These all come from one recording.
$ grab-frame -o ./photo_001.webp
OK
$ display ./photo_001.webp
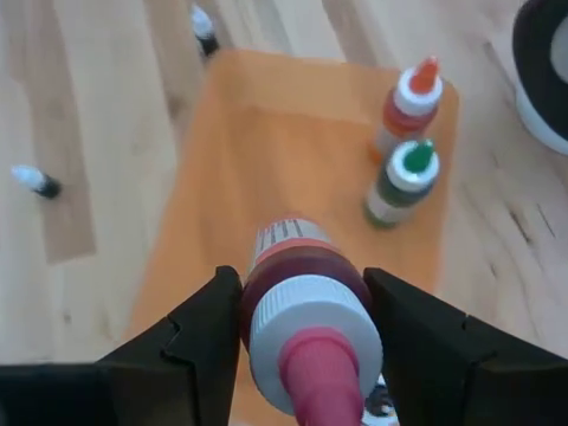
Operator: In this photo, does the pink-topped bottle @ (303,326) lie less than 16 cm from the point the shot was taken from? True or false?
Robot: true
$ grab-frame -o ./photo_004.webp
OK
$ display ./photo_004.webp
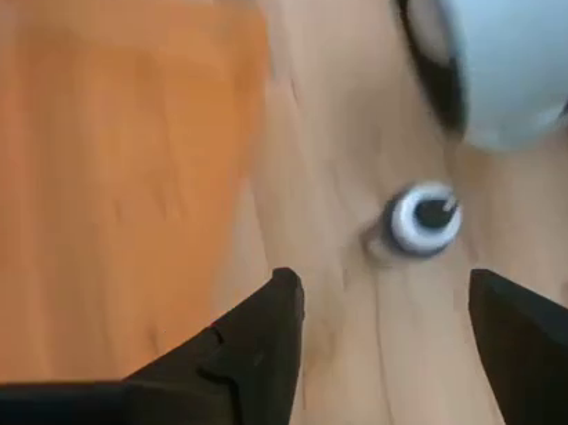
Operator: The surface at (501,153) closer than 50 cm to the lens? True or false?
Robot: true
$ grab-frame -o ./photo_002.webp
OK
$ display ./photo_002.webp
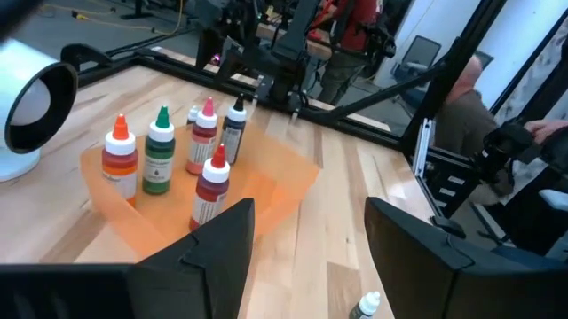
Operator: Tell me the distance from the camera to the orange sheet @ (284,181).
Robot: 47.6 cm
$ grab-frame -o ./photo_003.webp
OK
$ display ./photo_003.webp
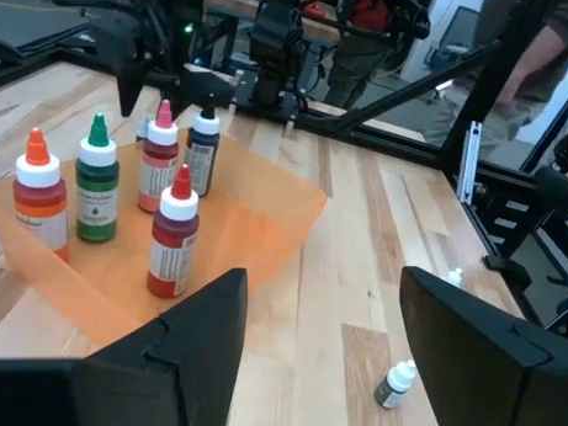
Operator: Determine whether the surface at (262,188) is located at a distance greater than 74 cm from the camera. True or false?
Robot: false
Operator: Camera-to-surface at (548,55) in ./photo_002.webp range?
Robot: 250.1 cm
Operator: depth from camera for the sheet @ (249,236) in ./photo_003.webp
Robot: 44.8 cm
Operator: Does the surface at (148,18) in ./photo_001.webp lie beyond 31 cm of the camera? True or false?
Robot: true
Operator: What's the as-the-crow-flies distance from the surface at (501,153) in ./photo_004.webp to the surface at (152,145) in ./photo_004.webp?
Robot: 22.4 cm
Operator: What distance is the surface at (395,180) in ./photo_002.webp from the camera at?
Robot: 63.9 cm
